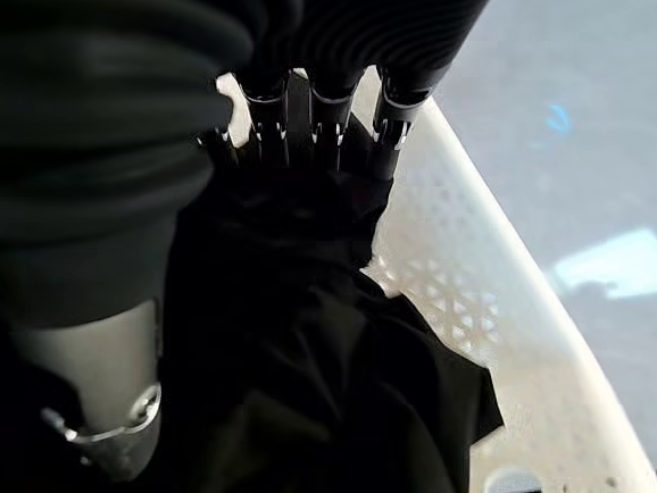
The image puts point x=300, y=40 at a depth of 0.077 m.
Relative to the camera, point x=115, y=442 sits at a depth of 0.073 m.
From the lens, point x=637, y=46 is about 0.407 m away.
From the lens, point x=635, y=193 is about 0.429 m away.
The estimated depth of point x=143, y=312 from the camera is 0.066 m.
